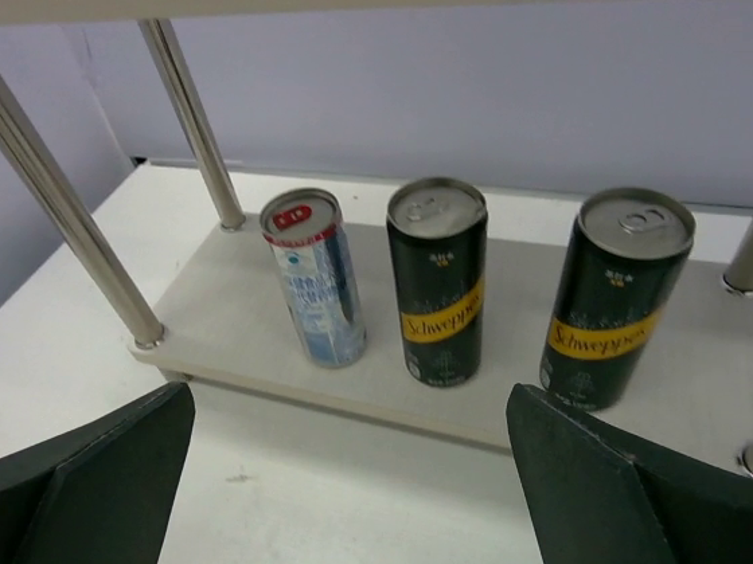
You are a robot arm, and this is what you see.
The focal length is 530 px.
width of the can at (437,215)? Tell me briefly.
Looks like 5.3 cm.
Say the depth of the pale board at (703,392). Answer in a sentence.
It's about 34.6 cm away.
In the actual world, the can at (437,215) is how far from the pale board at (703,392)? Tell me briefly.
Somewhere around 22.1 cm.
